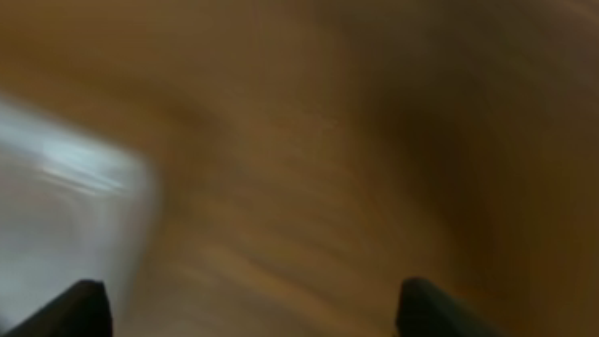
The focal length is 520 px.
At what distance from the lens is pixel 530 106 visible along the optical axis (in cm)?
39.7

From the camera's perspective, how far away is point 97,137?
12.96 inches

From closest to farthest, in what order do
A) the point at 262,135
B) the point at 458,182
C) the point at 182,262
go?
the point at 182,262 < the point at 262,135 < the point at 458,182

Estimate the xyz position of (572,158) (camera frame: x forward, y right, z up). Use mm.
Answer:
(397, 195, 9)

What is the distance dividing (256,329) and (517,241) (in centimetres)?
18.9

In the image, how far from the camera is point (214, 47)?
1.162 feet

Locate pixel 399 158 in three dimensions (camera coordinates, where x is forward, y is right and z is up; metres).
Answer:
(0.370, 0.068, 0.008)

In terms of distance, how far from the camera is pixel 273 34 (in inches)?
14.35

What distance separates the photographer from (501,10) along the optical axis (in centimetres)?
40.5

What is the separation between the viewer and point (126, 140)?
0.333 m

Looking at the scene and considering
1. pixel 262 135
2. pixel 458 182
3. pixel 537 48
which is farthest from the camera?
pixel 537 48

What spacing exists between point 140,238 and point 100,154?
6.0 cm

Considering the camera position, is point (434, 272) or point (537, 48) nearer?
point (434, 272)

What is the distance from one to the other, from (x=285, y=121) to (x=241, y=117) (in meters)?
0.030

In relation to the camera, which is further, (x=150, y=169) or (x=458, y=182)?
(x=458, y=182)

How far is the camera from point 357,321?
0.348 m

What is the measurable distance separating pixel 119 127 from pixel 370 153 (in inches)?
6.72

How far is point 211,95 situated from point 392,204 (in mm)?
144

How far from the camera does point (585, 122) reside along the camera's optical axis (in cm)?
40.4

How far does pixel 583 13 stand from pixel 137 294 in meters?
0.389

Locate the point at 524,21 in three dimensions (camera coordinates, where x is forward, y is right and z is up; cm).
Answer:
(40.7, 17.0, 11.2)

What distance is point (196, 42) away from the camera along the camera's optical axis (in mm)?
352
